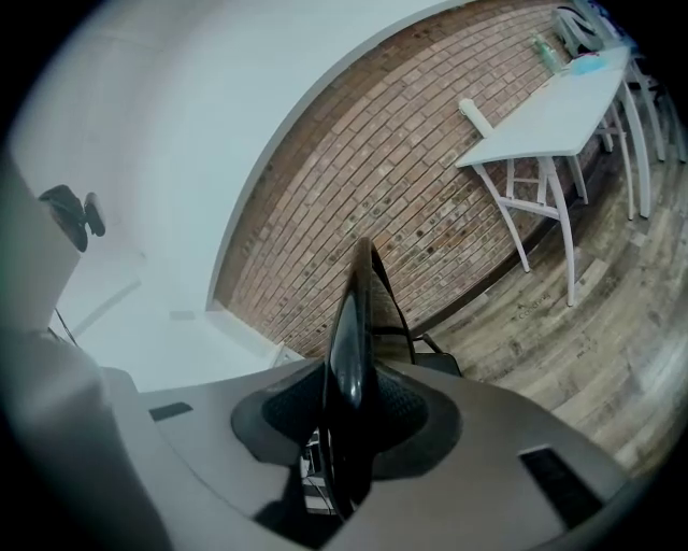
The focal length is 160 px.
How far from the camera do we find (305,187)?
28.04 inches

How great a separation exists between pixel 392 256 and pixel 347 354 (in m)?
0.784

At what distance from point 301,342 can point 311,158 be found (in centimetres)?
128.4

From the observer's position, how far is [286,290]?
102.3 centimetres

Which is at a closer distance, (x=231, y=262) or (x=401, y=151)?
(x=401, y=151)

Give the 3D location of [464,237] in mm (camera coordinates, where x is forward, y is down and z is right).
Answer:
(717, -210, 606)

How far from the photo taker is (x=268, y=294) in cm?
106.4

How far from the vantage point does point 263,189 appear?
732 mm

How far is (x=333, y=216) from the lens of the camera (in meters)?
0.765

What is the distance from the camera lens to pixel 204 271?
86.4 cm

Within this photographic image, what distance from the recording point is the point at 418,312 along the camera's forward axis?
38.44 inches

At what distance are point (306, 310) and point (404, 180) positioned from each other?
961mm

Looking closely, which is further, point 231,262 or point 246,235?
point 231,262

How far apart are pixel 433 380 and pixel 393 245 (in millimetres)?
784

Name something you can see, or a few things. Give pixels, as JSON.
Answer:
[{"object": "backrest", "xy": [354, 306]}]

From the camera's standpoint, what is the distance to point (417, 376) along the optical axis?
0.074m

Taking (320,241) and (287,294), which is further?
(287,294)

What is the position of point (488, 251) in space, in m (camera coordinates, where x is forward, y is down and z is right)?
(0.726, -0.148, 0.783)
